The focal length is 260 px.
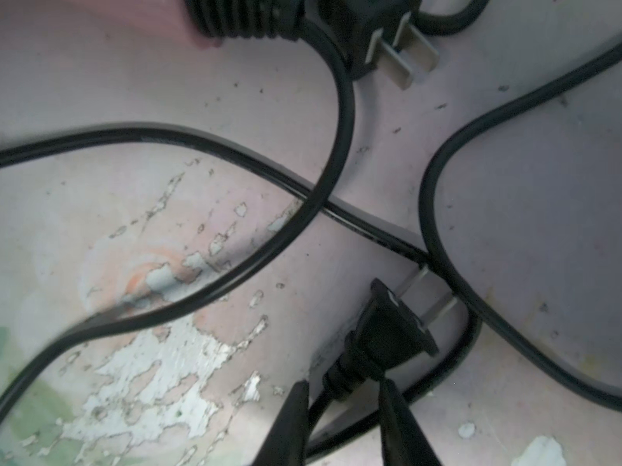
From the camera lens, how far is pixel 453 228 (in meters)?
0.09

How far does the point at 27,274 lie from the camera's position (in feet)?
0.36

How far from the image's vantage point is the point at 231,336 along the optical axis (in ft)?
0.34

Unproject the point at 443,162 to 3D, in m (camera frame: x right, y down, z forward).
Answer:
(0.047, -0.023, 0.089)

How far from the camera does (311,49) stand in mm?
95

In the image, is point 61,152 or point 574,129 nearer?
point 574,129

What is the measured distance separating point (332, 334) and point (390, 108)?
81 millimetres

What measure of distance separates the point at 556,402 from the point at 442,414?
0.04m

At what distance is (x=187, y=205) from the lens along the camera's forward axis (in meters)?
0.10

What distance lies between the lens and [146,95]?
103 millimetres

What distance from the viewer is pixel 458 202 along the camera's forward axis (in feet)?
0.30

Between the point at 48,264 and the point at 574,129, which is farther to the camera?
the point at 48,264

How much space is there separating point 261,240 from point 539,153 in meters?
0.10

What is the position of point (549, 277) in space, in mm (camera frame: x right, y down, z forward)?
(89, 15, 89)

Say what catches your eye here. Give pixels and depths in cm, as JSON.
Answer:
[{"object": "black plug", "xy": [393, 327], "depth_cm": 8.4}]

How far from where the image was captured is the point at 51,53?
106 millimetres
